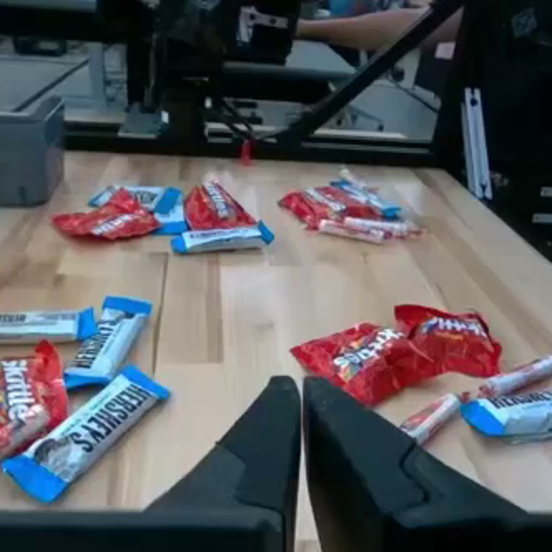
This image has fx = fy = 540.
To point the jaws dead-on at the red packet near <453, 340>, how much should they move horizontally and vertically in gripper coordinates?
12.5 cm to the right; 9.2 cm down
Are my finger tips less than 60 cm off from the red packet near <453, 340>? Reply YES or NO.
YES
